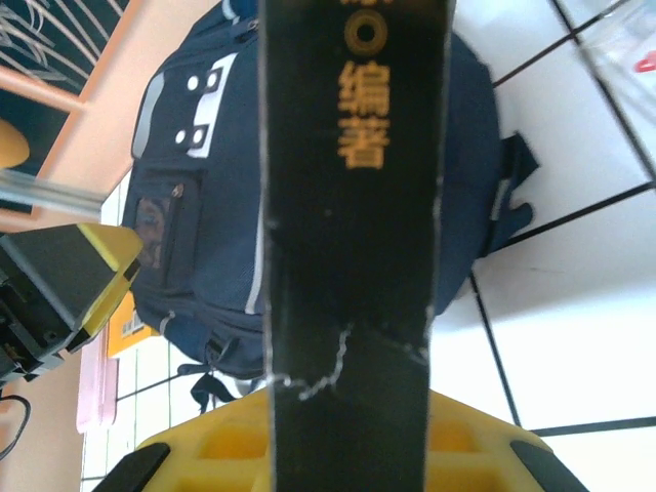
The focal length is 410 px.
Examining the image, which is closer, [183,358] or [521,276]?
[521,276]

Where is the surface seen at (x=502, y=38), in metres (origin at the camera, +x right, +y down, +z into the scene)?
(0.112, -0.136, 0.257)

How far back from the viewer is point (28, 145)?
703 millimetres

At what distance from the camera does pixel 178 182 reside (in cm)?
42.7

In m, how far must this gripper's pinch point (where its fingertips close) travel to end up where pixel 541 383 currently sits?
0.16

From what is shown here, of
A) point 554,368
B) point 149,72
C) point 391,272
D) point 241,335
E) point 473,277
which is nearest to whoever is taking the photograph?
point 391,272

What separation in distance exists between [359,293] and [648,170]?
0.690ft

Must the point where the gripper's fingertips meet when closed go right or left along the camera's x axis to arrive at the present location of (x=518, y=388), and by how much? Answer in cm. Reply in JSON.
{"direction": "right", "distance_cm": 10.0}

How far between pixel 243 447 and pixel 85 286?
0.19 m

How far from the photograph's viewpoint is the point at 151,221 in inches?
17.78

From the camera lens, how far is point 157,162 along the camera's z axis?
1.497 feet

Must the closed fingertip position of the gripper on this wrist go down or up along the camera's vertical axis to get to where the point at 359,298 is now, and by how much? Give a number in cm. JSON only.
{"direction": "up", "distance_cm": 2.8}

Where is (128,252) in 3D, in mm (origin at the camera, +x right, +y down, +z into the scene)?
(-121, 1, 245)

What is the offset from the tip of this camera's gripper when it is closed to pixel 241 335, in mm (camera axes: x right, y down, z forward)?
(-74, 36, 242)

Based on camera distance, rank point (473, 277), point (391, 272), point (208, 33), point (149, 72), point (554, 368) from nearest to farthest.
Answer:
point (391, 272) < point (554, 368) < point (473, 277) < point (208, 33) < point (149, 72)

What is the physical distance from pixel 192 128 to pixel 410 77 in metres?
0.41

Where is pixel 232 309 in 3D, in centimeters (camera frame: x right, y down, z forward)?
(-7.4, 4.6, 31.5)

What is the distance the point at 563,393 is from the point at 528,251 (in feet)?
0.24

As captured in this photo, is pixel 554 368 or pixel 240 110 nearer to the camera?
pixel 554 368

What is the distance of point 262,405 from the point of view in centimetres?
7.5

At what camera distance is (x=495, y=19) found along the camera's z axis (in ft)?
0.86

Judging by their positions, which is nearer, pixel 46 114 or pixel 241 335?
pixel 241 335

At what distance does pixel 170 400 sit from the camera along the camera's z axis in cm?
47.9

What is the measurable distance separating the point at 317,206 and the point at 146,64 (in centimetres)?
65.5

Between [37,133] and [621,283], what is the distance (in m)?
0.83

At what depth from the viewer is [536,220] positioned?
0.735 feet

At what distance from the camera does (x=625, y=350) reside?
186mm
